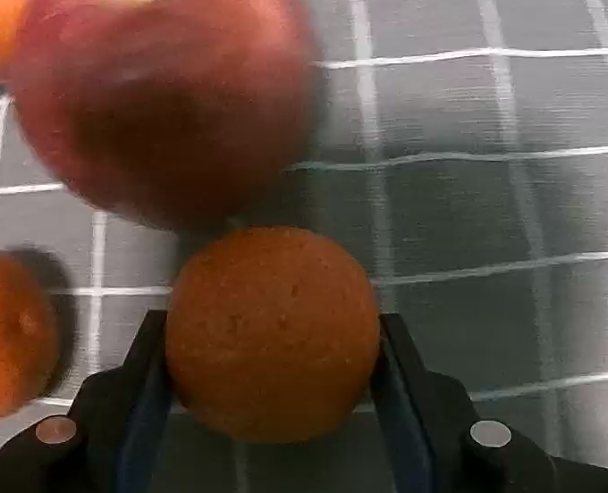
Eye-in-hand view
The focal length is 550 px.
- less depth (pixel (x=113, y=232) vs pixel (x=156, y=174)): pixel (x=156, y=174)
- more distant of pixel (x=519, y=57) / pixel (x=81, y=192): pixel (x=519, y=57)
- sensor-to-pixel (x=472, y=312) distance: 0.137 metres
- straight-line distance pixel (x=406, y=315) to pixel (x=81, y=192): 0.084 metres
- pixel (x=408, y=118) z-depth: 0.151 metres
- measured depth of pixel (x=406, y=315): 0.139 metres
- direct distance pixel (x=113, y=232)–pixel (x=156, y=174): 0.060 metres
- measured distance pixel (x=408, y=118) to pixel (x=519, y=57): 0.041 metres
